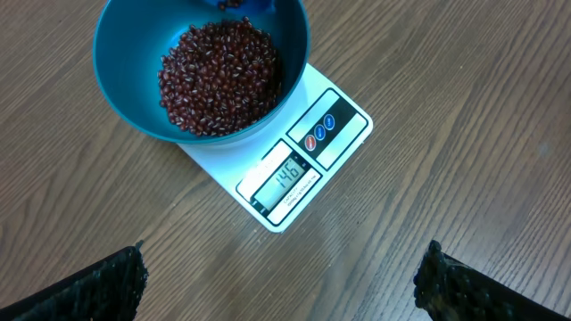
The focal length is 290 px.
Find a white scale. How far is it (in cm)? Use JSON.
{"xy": [272, 168], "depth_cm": 28.2}
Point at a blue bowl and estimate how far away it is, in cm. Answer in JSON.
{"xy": [141, 25], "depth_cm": 25.6}
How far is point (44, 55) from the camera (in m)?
0.335
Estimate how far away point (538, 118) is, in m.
0.307
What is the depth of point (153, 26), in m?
0.267
